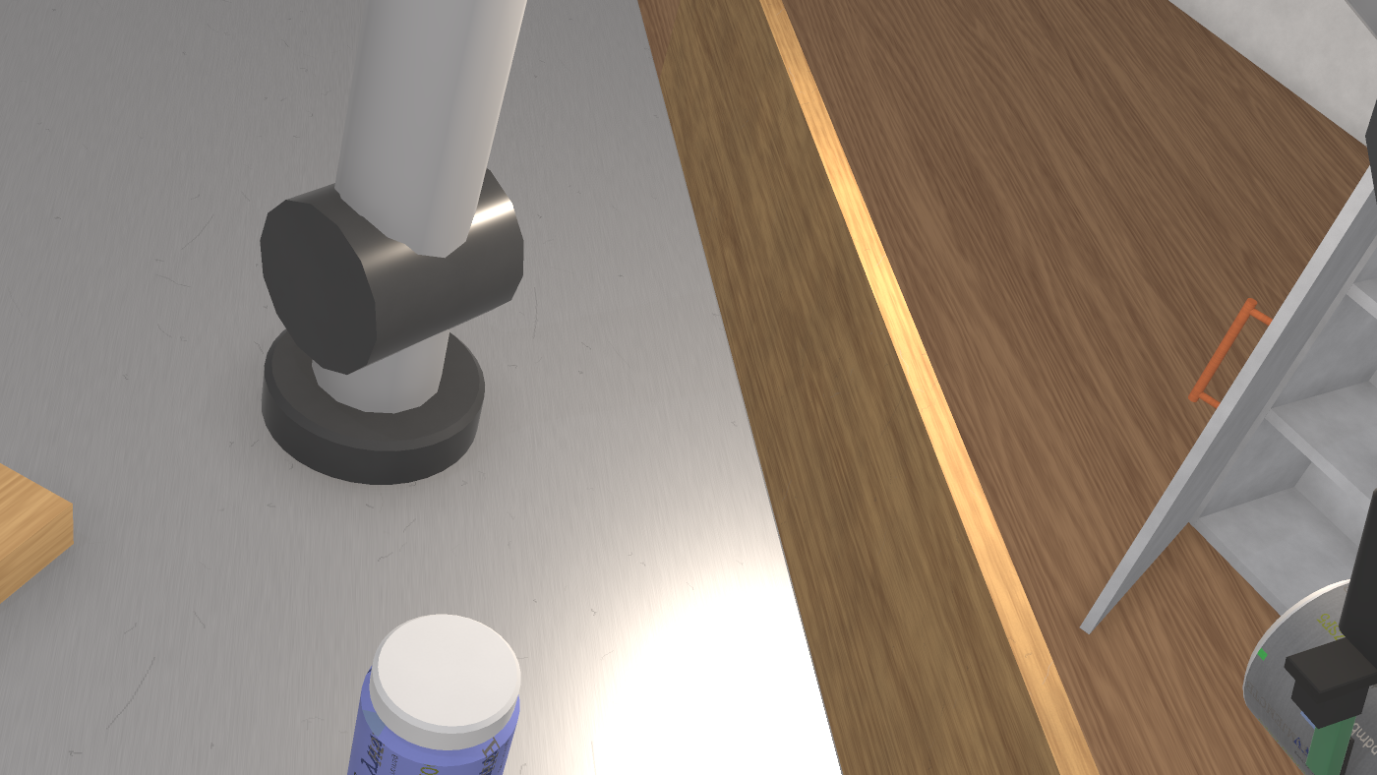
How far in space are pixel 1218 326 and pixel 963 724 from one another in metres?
1.828

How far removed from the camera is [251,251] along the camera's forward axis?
3.270 feet

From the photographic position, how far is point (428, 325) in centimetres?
81.2

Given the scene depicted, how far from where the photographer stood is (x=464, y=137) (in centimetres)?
74.8

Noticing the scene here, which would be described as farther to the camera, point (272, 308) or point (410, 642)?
point (272, 308)

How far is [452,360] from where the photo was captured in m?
0.910

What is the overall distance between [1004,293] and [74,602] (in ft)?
5.899

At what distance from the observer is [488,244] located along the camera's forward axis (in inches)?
32.38

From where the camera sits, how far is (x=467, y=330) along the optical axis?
98.9cm

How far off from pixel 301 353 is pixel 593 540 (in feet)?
0.665

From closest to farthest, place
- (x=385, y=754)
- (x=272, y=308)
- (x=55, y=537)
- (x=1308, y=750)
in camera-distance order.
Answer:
(x=1308, y=750), (x=385, y=754), (x=55, y=537), (x=272, y=308)

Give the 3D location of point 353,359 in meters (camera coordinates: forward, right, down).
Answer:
(0.802, -0.178, -0.015)

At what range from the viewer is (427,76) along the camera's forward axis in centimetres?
71.6

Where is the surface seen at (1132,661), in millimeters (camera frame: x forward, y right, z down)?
(1802, 530, 327)

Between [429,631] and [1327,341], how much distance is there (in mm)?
1517

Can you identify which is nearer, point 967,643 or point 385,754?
point 385,754

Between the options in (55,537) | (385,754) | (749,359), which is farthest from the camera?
(749,359)

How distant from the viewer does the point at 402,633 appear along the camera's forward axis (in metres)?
0.613

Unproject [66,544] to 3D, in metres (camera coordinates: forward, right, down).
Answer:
(0.777, -0.320, 0.081)

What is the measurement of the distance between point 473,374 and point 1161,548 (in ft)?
4.138

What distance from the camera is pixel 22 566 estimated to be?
0.748 meters

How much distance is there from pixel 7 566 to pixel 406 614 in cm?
19.7

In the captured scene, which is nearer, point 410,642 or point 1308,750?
point 1308,750
